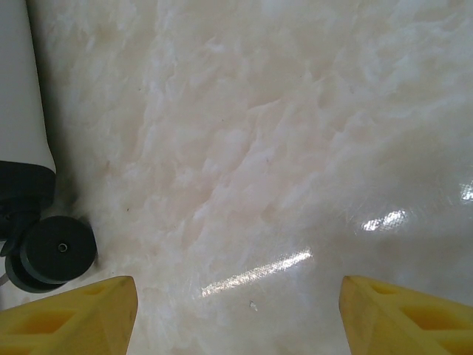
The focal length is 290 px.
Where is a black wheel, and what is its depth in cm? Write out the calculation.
Location: (58, 251)
Edges: (26, 234), (90, 266)
Size in the image = sqrt((90 - 26)^2 + (266 - 234)^2) = 72 px
Physical size: about 5.7 cm
Distance = focal length * physical size / size in the image = 290 * 5.7 / 72 = 23.0 cm
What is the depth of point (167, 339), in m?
0.217
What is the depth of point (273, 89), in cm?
18.1
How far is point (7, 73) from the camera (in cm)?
27.3
